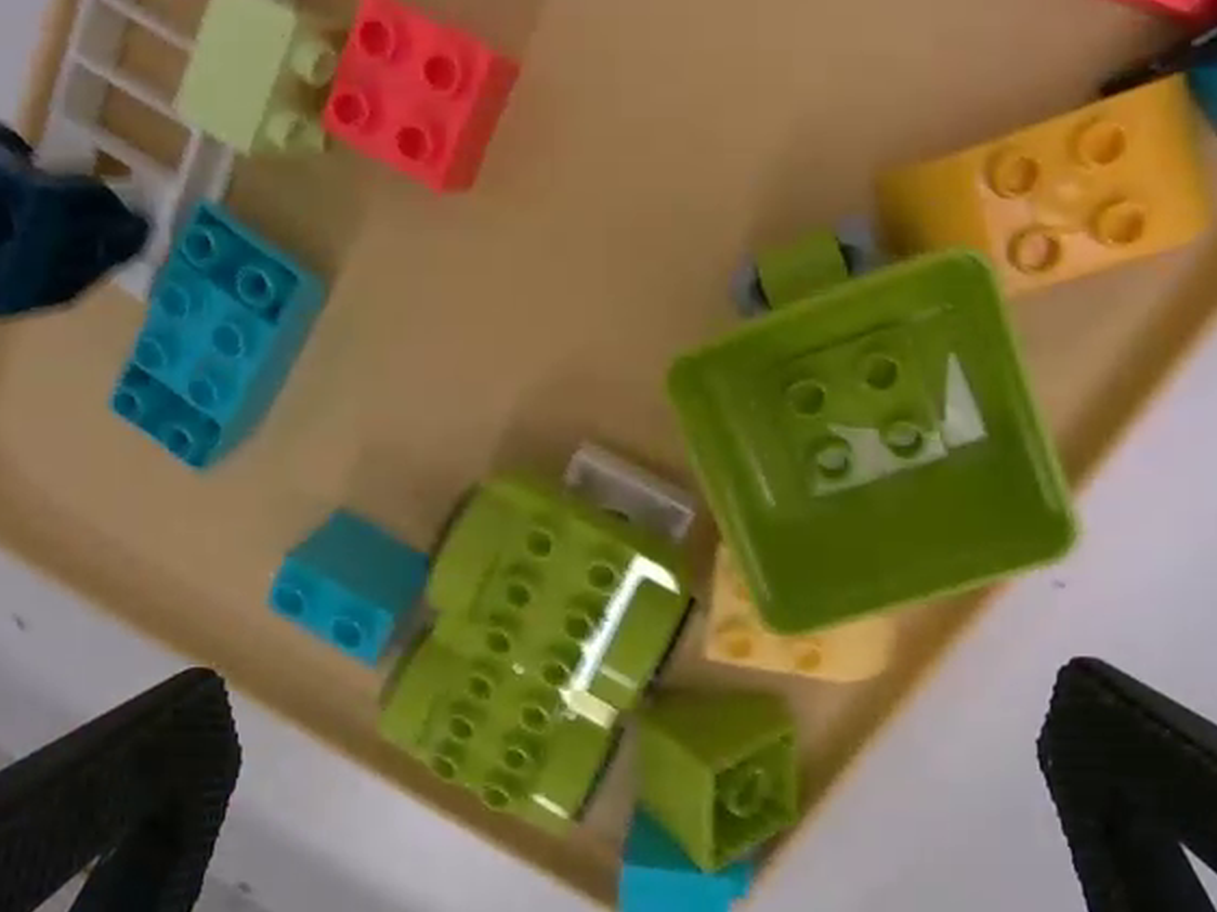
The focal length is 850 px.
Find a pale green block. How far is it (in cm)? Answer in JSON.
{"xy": [250, 59], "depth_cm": 18.0}
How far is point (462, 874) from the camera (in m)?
0.274
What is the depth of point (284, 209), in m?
0.221
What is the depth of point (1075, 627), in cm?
21.7
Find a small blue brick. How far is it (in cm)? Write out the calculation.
Location: (347, 583)
Opposite edges: (295, 550), (410, 618)
Size in pixels = sqrt((410 - 295)^2 + (618 - 550)^2) = 134 px
Physical size ≈ 3.5 cm
Depth = focal length * physical size / size in pixels = 850 * 3.5 / 134 = 22.2 cm
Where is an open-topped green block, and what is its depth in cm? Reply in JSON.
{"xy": [867, 453], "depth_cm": 18.2}
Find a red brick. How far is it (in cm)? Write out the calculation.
Location: (425, 96)
Opposite edges: (340, 63), (494, 129)
Size in pixels = sqrt((494 - 340)^2 + (129 - 63)^2) = 168 px
Physical size ≈ 3.6 cm
Depth = focal length * physical size / size in pixels = 850 * 3.6 / 168 = 18.2 cm
